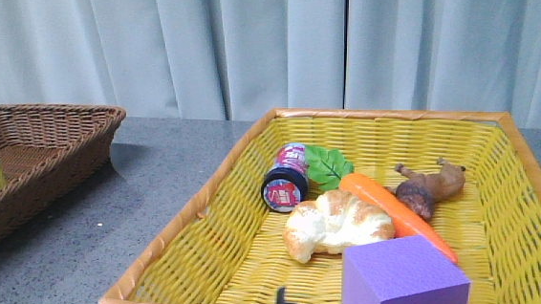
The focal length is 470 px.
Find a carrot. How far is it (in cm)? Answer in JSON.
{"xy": [360, 185], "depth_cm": 46.4}
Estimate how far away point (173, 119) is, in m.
0.81
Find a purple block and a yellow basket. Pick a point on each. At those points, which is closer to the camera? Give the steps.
Purple block: pixel (403, 292), depth: about 28.5 cm
Yellow basket: pixel (219, 262), depth: about 40.6 cm
Depths: 28.5 < 40.6
Closer: purple block
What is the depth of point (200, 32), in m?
0.72
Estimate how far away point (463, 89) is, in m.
0.68
